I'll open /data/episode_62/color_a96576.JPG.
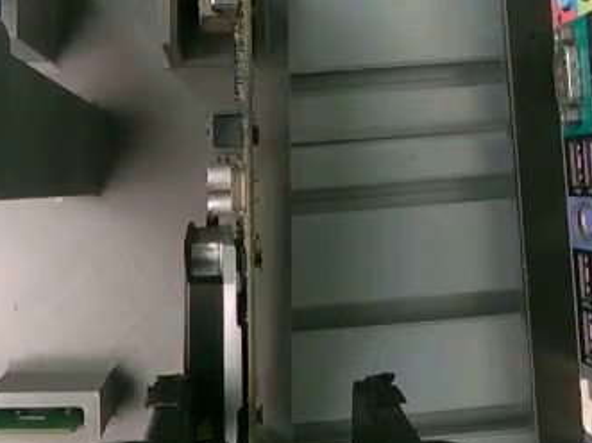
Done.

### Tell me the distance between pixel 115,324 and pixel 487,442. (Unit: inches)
It comes to 5.2 in.

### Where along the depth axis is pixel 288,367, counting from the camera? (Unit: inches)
Around 9.4 in.

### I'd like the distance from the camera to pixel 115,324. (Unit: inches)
Approximately 9.2 in.

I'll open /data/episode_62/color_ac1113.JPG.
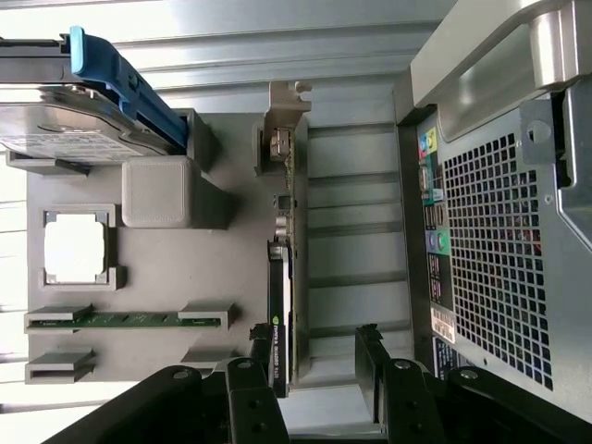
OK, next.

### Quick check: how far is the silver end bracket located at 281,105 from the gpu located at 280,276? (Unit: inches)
Close to 3.7 in.

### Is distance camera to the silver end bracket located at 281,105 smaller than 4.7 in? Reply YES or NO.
NO

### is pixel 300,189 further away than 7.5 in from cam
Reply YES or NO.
YES

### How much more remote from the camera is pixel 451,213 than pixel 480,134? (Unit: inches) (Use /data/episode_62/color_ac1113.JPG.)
About 1.8 in.

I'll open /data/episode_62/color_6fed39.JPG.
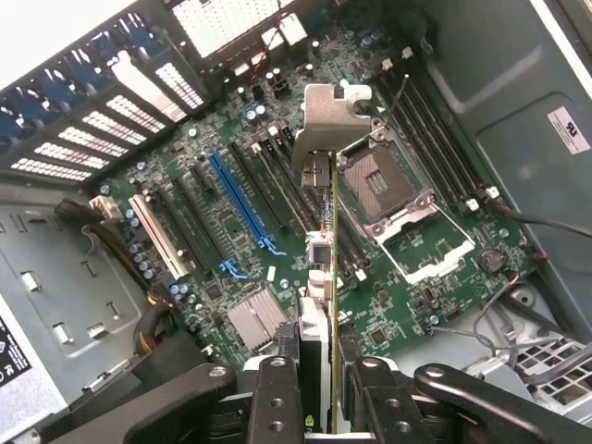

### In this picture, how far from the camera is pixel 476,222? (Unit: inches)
The camera is 13.0 in from pixel 476,222.

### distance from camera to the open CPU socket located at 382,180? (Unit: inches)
13.1 in from the camera.

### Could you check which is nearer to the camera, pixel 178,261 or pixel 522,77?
Pixel 522,77 is closer to the camera.

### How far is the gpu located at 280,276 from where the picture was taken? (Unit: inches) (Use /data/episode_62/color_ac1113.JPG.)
It's roughly 8.2 in from the lens.

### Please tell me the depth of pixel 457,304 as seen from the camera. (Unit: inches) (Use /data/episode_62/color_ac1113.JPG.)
Its depth is about 9.2 in.

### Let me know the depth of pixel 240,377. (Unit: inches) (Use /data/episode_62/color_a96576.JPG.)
I'd estimate 6.3 in.

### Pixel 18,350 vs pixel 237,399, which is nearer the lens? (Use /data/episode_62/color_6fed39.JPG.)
It looks like pixel 237,399 is nearer.

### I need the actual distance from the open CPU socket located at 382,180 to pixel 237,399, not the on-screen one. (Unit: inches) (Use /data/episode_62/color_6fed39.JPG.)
The distance is about 10.6 in.

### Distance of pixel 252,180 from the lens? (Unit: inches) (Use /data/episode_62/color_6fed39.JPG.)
12.9 in from the camera.

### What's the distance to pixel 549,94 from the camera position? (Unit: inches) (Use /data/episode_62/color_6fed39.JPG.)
Somewhere near 8.7 in.

